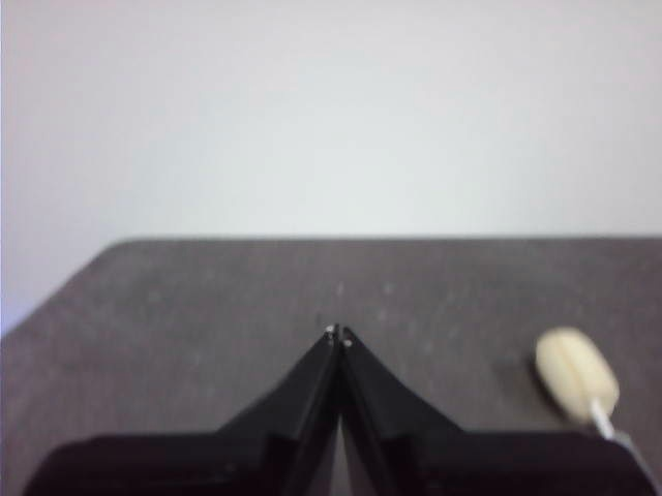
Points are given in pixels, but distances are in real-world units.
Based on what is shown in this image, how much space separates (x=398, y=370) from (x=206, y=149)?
461 mm

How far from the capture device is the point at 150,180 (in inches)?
29.23

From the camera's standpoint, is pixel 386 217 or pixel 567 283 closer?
pixel 567 283

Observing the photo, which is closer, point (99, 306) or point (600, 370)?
point (600, 370)

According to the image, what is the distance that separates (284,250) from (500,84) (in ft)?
1.340

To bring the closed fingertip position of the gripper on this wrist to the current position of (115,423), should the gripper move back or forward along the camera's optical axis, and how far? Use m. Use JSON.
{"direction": "forward", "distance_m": 0.267}

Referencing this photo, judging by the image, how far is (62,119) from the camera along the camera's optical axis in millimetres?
704

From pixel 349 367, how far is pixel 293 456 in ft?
0.117

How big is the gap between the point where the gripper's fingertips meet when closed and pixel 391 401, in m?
0.044

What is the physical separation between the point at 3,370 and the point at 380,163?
54.4 centimetres

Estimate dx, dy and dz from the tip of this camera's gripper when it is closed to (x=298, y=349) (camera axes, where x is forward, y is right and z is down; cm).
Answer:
(36.3, -4.3, 8.0)

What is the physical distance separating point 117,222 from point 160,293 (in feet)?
0.746

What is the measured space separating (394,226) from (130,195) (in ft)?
1.403

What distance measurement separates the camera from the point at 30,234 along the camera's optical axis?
77.1cm

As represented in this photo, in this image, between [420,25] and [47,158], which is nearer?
[420,25]

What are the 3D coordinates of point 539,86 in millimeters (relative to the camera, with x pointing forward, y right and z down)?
(695, 295, -240)

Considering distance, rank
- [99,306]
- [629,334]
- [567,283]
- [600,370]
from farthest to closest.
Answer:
[567,283]
[99,306]
[629,334]
[600,370]

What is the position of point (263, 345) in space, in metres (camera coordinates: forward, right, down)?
(0.504, -0.081, 0.104)

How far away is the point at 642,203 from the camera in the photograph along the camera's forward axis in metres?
0.769

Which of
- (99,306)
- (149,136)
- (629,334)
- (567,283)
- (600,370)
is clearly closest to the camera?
(600,370)

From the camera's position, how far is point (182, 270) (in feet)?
2.231

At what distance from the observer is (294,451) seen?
2.84 inches

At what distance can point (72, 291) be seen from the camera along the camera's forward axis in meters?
0.619

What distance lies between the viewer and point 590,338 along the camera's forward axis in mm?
517

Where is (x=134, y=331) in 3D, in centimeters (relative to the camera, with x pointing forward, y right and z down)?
(53.0, -22.9, 9.3)

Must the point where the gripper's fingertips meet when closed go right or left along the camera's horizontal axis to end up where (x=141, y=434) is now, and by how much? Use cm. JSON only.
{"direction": "left", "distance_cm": 16.2}

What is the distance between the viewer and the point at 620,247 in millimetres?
749
